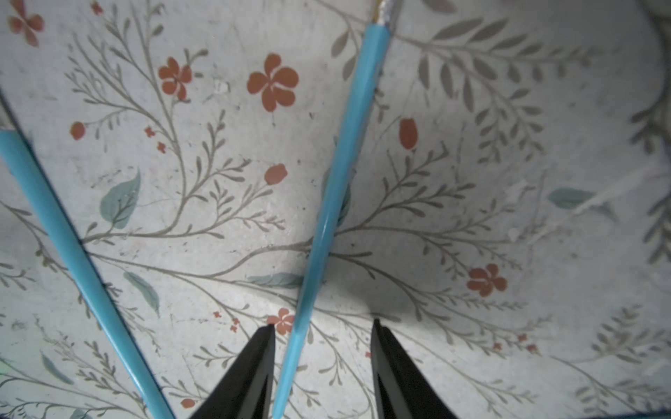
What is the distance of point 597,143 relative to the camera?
73 mm

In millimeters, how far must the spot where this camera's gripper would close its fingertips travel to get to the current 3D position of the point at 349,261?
31

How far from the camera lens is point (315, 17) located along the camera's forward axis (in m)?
0.072

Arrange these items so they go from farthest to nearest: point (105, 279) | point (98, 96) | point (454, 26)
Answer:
point (105, 279)
point (98, 96)
point (454, 26)

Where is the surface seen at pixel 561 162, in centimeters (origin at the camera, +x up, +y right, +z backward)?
(1.3, 7.6, -7.6)

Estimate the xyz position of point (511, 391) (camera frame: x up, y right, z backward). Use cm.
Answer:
(-7.9, 8.5, -10.7)

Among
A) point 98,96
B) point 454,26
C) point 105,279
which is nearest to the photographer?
point 454,26

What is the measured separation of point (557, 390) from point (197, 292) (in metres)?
0.169

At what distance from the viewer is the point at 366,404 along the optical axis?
0.401 ft

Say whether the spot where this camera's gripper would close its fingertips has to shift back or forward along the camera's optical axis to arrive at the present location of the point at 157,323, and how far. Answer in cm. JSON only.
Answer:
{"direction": "forward", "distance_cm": 2.8}

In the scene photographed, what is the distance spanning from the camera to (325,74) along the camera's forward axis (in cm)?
7.7

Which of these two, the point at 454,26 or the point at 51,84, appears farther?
the point at 51,84

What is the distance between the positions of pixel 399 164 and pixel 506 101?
0.036 metres

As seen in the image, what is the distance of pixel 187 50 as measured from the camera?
80 mm

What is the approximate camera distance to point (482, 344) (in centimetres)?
10.1

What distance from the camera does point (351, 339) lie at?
110 millimetres

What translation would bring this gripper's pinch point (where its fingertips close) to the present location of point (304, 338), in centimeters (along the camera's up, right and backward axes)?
(-0.9, -1.1, -1.7)

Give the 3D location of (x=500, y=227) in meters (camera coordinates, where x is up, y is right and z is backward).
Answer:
(-0.008, 0.063, -0.085)

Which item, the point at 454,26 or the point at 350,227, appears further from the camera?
the point at 350,227

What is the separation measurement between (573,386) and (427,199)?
104 millimetres

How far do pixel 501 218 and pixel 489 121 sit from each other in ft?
0.106

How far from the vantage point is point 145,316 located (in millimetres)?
123

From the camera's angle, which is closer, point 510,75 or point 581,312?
point 510,75

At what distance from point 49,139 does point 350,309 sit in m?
0.144

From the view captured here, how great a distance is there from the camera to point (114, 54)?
0.274 feet

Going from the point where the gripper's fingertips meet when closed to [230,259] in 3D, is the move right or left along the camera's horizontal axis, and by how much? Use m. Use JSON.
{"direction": "left", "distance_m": 0.043}

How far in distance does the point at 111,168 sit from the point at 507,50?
0.487 ft
